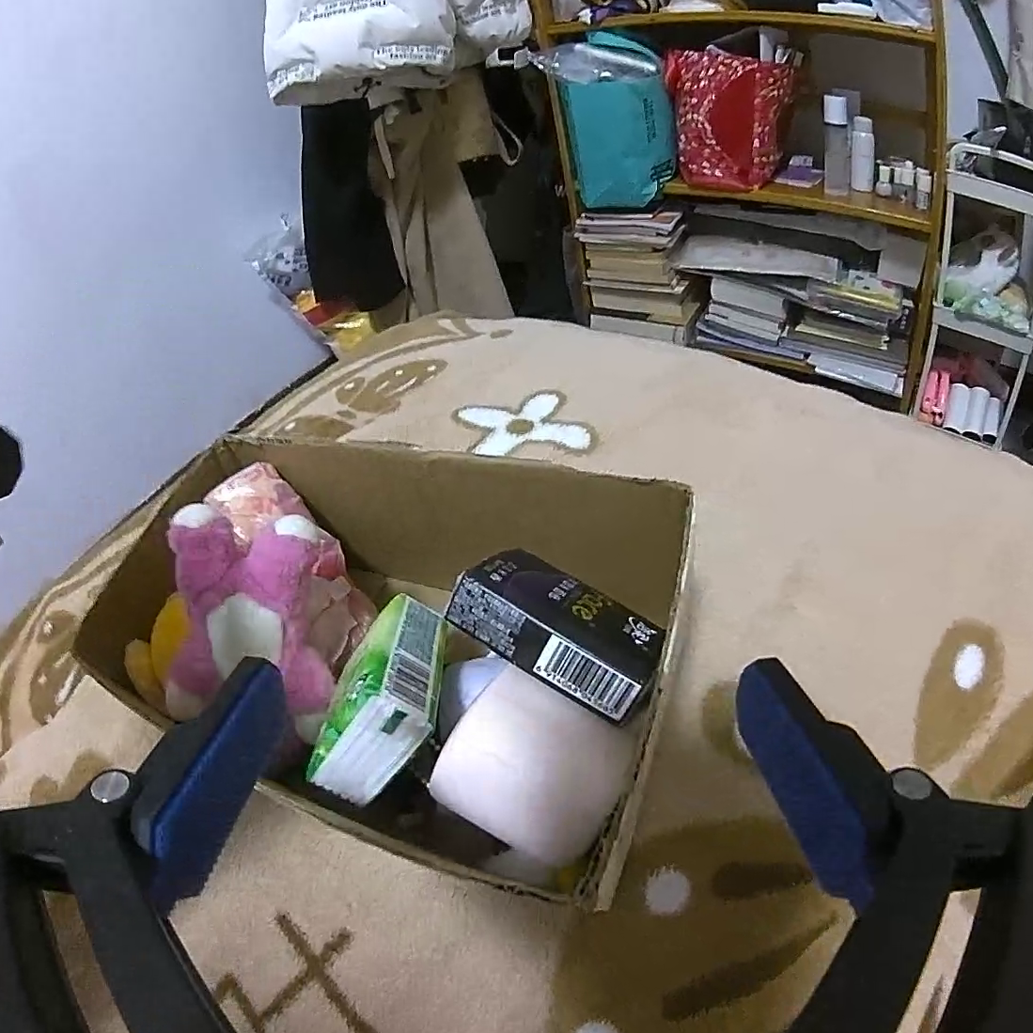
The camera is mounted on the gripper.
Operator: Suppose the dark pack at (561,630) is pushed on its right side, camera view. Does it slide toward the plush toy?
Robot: yes
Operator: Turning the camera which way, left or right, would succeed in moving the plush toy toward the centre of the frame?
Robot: left
